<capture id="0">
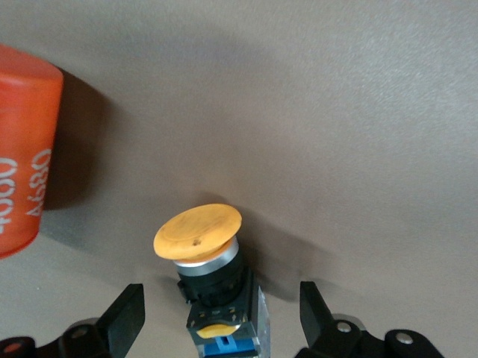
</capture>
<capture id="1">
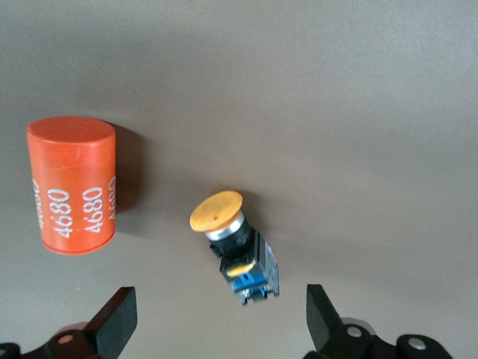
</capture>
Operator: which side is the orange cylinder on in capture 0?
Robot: Left.
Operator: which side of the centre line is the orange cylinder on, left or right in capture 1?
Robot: Left.
